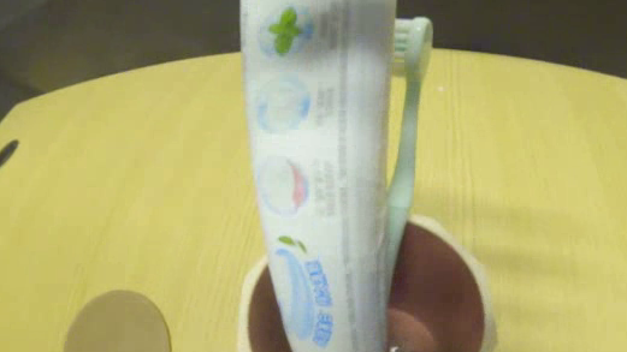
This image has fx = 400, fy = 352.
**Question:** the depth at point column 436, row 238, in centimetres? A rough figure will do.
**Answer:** 12

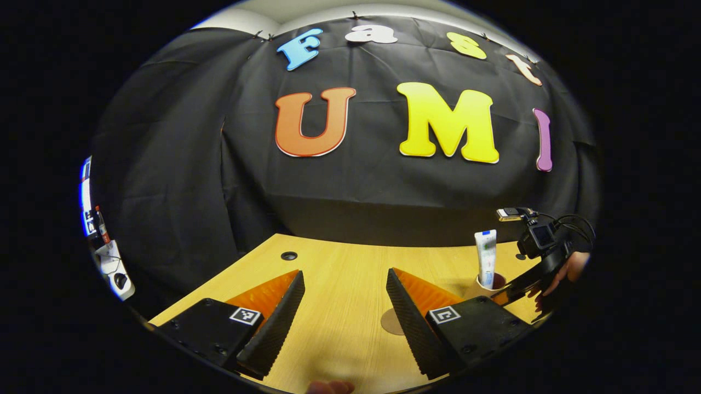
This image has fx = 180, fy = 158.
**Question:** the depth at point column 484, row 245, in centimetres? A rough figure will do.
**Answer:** 23

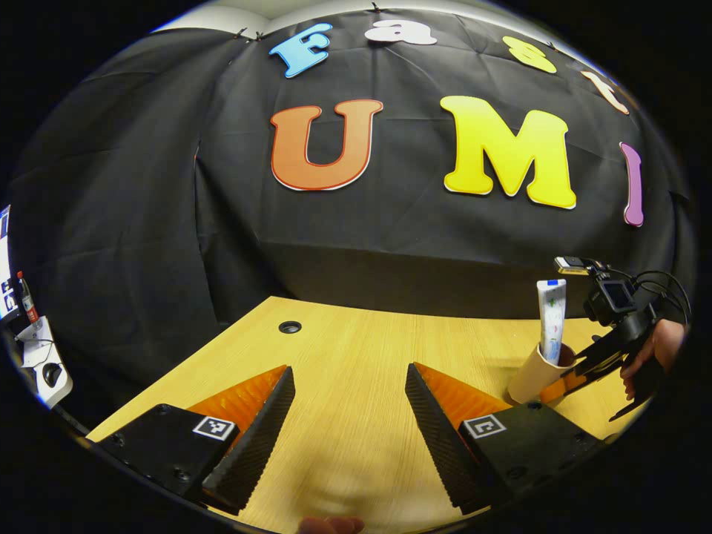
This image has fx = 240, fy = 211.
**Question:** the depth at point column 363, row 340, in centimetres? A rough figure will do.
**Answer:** 42

